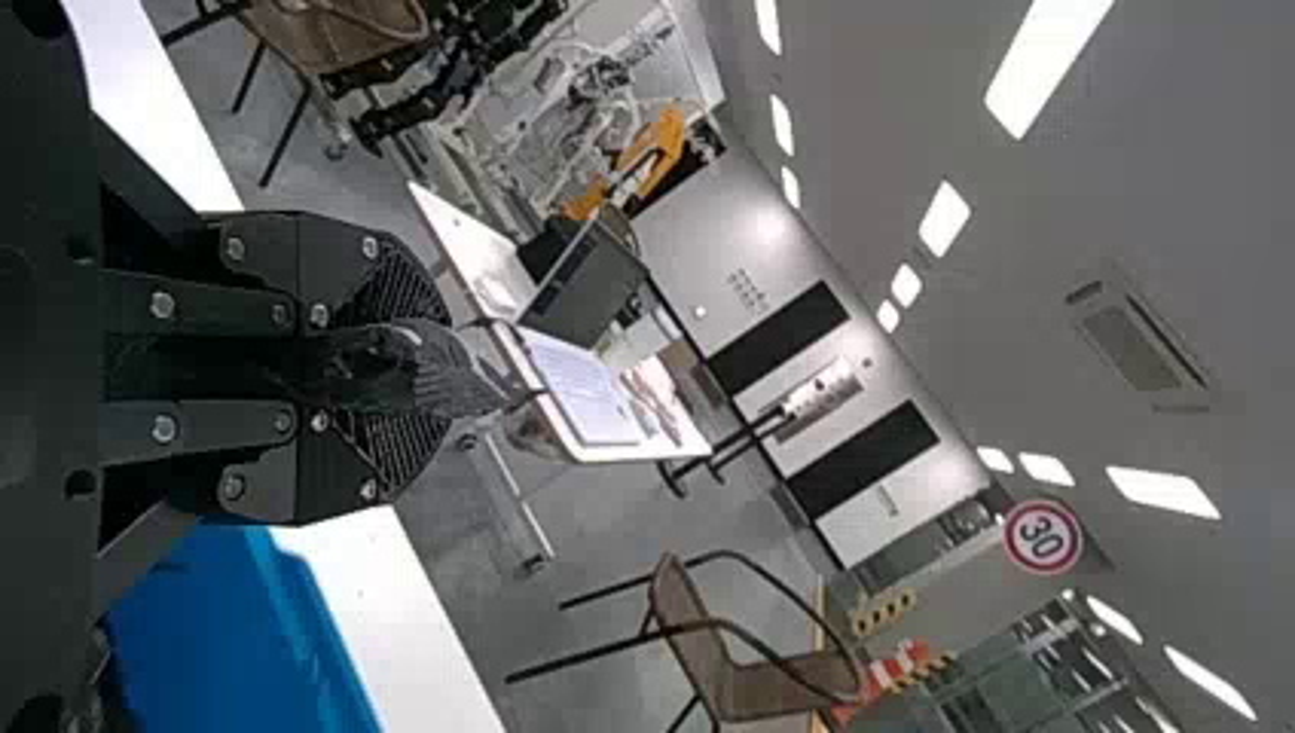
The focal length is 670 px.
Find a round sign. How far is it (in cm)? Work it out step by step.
Position in the image: (1039, 532)
Opposite edges: (1006, 537), (1082, 537)
Apparent size = 1082 - 1006 = 76 px
Real size ≈ 47.3 cm
Distance from the camera = focal length * real size / apparent size = 670 * 47.3 / 76 = 417.0 cm
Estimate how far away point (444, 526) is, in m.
1.922
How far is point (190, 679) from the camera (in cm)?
25.4
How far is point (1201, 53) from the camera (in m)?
2.169
